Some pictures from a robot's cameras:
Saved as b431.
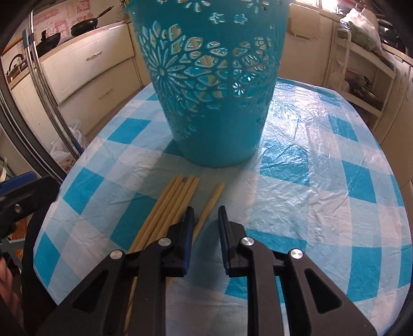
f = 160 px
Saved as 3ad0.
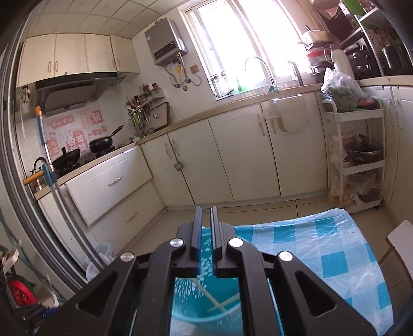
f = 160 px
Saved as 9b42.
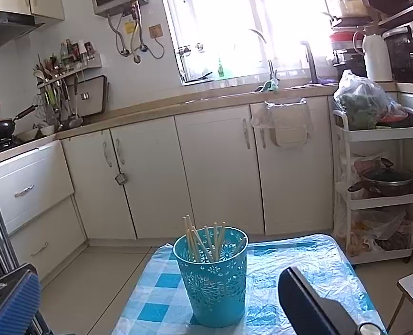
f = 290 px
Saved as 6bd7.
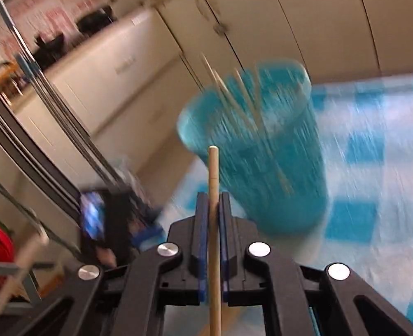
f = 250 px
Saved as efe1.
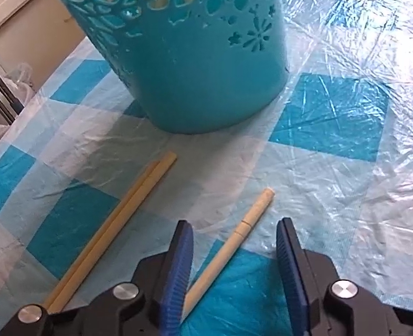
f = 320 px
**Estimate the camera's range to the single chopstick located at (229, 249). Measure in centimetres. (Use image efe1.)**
Approximately 13.1 cm.

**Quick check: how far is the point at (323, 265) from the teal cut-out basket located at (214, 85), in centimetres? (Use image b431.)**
Approximately 15.8 cm.

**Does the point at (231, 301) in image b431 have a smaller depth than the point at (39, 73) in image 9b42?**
Yes.

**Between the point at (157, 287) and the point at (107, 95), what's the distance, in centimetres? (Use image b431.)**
Approximately 133.7 cm.

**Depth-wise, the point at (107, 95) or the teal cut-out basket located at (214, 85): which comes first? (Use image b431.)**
The teal cut-out basket located at (214, 85).

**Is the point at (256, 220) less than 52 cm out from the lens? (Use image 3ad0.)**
No.

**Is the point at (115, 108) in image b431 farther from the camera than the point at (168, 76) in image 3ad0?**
No.

